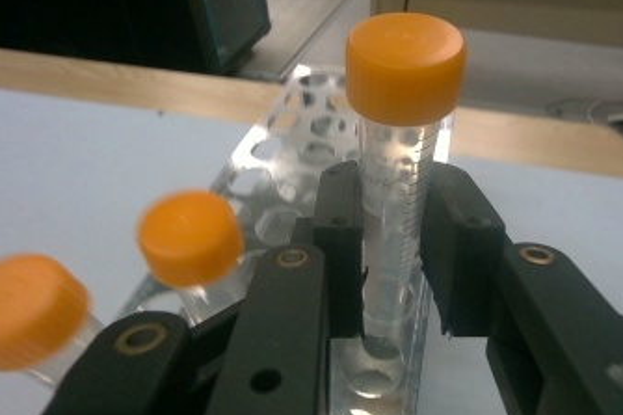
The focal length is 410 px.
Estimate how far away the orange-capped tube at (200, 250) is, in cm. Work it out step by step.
Actual size ≈ 2.0 cm
Edges: (152, 274), (239, 231)
Size in the image = √((239 − 152)² + (274 − 231)²) = 97 px
Depth = focal length × actual size ÷ size in the image = 410 × 2.0 ÷ 97 = 8.5 cm
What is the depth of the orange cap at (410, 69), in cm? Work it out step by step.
Actual size ≈ 1.8 cm
Edges: (346, 69), (462, 69)
Size in the image = 462 − 346 = 116 px
Depth = focal length × actual size ÷ size in the image = 410 × 1.8 ÷ 116 = 6.4 cm
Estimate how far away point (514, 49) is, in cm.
200.0
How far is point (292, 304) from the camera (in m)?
0.059
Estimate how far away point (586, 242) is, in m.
0.254
